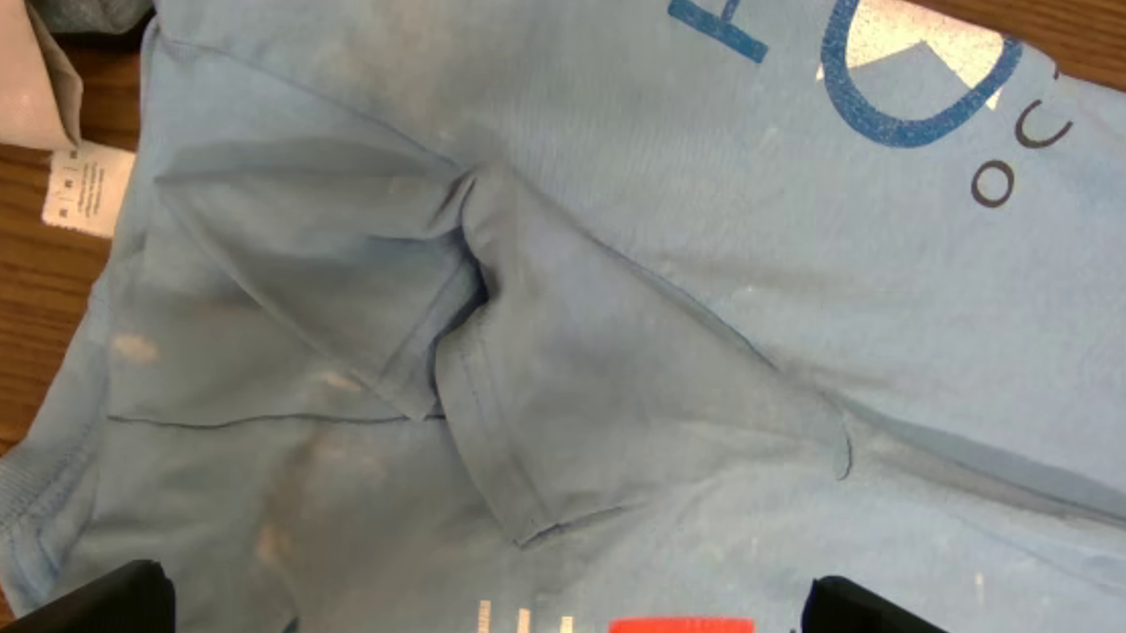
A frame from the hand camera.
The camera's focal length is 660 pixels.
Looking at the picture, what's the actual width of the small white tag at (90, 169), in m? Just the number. 0.022
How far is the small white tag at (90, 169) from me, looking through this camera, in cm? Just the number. 19.7
